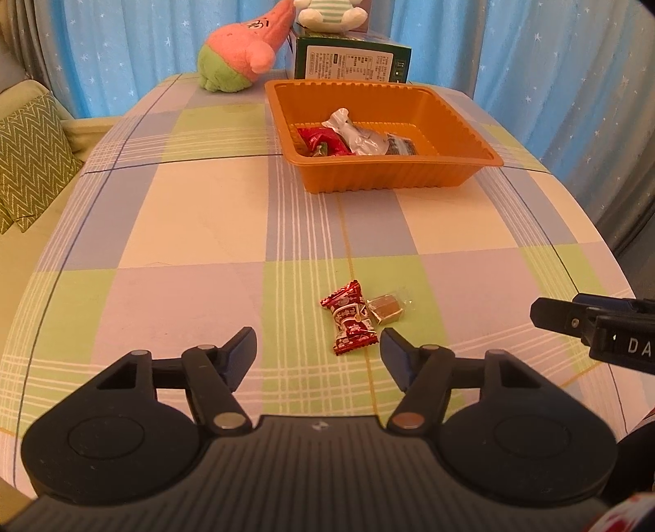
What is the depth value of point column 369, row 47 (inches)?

Point column 369, row 47 sits about 16.8 inches away.

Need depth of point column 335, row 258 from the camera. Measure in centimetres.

About 28.0 centimetres.

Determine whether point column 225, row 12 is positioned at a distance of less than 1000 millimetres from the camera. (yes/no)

yes

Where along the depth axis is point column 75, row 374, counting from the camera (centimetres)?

Looks like 17.6 centimetres.

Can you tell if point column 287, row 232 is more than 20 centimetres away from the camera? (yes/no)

yes

